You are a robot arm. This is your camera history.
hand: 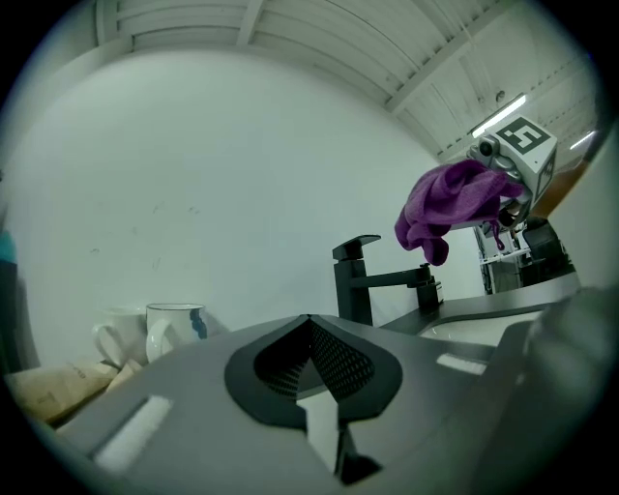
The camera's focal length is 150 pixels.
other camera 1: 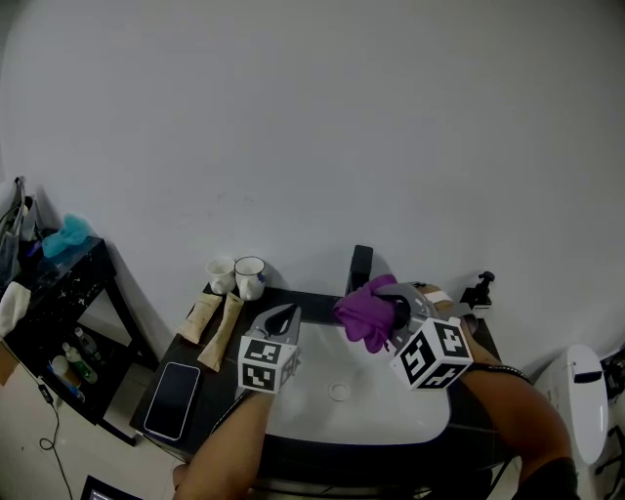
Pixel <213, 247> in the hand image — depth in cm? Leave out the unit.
21.6
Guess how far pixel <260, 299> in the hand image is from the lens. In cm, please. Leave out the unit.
22.5
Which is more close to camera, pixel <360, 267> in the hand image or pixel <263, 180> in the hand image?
pixel <360, 267> in the hand image
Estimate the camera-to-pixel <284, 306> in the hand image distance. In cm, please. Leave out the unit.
23.7
